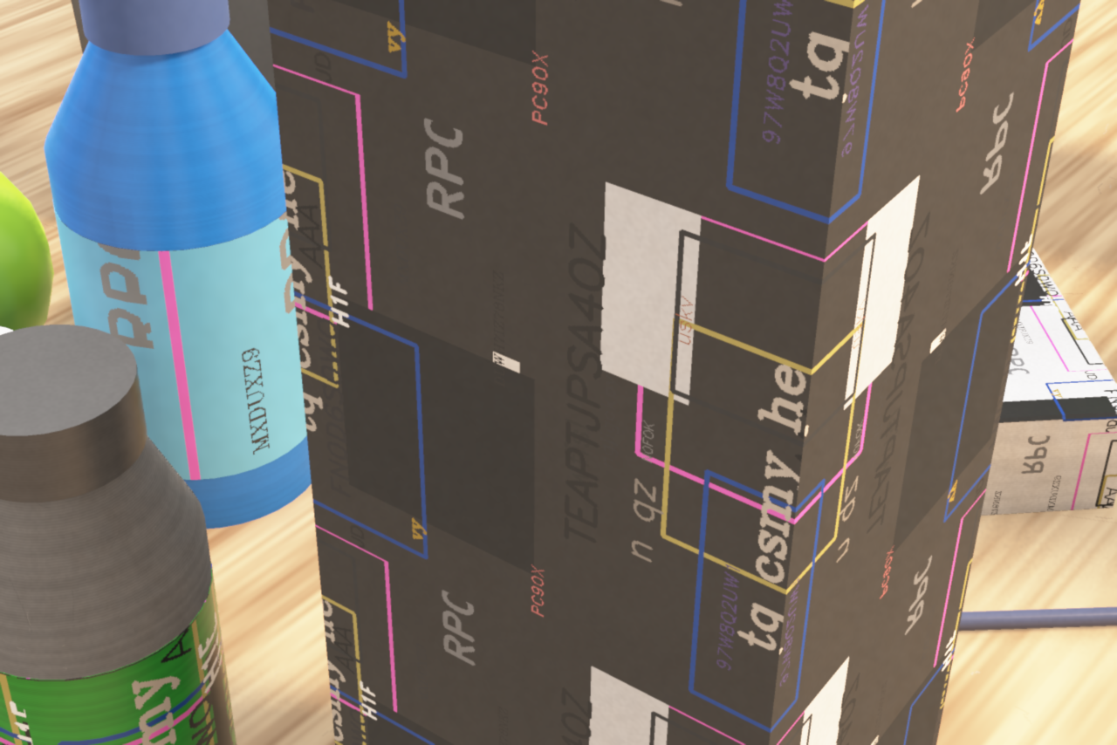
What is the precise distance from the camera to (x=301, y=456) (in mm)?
420

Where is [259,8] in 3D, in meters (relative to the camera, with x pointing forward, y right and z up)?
(0.634, -0.107, 0.131)

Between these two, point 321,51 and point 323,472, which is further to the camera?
point 323,472

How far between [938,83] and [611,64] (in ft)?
0.12

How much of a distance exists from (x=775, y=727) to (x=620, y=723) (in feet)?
0.08

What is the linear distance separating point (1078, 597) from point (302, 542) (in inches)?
6.98

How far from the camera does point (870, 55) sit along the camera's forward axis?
17.3 centimetres

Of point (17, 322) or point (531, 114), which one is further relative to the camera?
point (17, 322)

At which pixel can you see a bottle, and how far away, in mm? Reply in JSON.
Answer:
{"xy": [186, 244], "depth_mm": 370}

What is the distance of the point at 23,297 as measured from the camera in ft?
1.42

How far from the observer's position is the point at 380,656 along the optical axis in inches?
10.54

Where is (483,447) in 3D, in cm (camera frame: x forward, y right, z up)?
(22.9, -1.0, -1.0)

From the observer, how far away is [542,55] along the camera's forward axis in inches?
7.54

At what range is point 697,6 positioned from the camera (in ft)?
0.58

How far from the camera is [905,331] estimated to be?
21.2 centimetres

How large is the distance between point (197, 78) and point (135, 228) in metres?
0.03

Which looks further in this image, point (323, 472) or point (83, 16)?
point (83, 16)

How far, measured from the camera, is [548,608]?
237 millimetres
